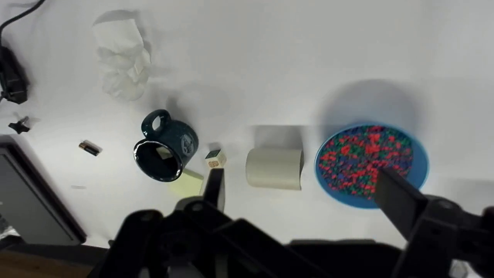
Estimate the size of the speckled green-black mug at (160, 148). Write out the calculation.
True size ≈ 12.7 cm
Edge pixels: (145, 172), (179, 121)
Apparent size = √((179 − 145)² + (172 − 121)²) = 61 px
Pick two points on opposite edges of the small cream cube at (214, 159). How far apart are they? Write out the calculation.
True size ≈ 4.3 cm
Edge pixels: (206, 161), (226, 157)
Apparent size = √((226 − 206)² + (161 − 157)²) = 20 px
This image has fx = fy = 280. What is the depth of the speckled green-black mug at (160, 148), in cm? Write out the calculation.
Depth = focal length × true size ÷ apparent size = 280 × 12.7 ÷ 61 = 58.3 cm
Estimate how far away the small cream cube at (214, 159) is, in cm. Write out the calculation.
Depth = focal length × true size ÷ apparent size = 280 × 4.3 ÷ 20 = 60.2 cm
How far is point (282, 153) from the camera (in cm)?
52.6
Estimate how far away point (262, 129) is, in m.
0.559
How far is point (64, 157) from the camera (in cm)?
78.0
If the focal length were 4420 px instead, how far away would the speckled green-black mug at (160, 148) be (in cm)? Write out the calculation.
Depth = focal length × true size ÷ apparent size = 4420 × 12.7 ÷ 61 = 920.2 cm
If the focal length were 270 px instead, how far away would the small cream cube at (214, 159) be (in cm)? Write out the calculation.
Depth = focal length × true size ÷ apparent size = 270 × 4.3 ÷ 20 = 58.0 cm
